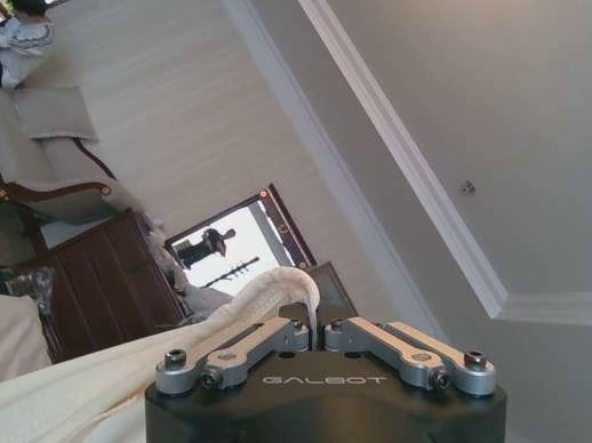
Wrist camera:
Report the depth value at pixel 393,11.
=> 222.8 centimeters.
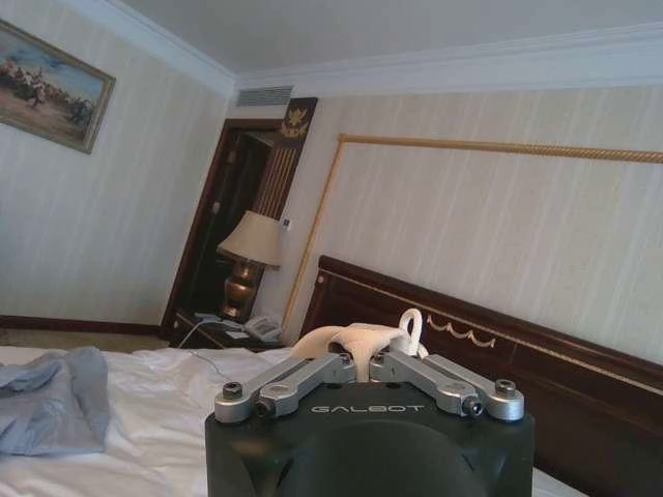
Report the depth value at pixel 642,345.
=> 151.7 centimeters.
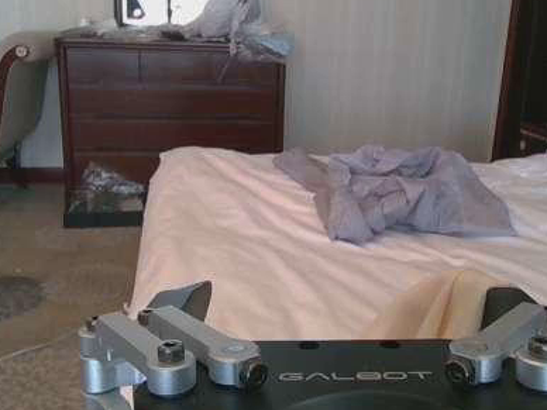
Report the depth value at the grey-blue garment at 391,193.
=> 104.0 centimeters.
